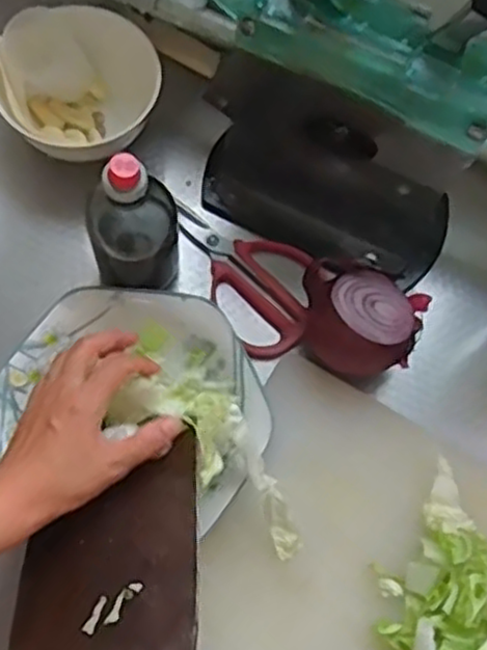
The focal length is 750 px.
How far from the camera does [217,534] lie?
1.791ft

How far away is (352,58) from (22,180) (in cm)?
35.5

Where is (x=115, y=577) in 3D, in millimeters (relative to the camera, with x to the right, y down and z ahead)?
(-78, 155, 451)

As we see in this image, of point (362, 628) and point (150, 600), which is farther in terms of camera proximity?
point (362, 628)

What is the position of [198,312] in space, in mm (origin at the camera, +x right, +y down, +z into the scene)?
(-36, -10, 603)

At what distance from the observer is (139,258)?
0.572m

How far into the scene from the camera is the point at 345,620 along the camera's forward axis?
0.540 metres

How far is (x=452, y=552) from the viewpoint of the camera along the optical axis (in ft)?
1.738

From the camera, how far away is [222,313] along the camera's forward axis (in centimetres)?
62.5

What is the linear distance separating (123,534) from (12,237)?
0.331m

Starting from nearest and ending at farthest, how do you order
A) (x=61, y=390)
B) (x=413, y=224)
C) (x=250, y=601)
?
1. (x=61, y=390)
2. (x=250, y=601)
3. (x=413, y=224)

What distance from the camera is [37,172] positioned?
70.8 cm

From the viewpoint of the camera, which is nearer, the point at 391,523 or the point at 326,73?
the point at 326,73

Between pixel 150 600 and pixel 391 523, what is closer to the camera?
pixel 150 600

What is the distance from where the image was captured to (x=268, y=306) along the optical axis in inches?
24.85

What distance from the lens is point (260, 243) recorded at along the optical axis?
2.130 feet

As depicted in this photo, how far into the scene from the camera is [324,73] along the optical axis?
0.505 m

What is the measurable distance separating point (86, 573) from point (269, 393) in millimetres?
208

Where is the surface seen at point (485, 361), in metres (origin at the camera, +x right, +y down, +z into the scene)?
(0.209, 0.032, 0.650)

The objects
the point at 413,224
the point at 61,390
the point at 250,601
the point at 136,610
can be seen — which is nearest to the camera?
the point at 136,610

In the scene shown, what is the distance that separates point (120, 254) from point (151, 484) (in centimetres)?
18.0

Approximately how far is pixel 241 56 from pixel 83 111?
14.6cm

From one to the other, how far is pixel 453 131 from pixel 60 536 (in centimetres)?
36.3
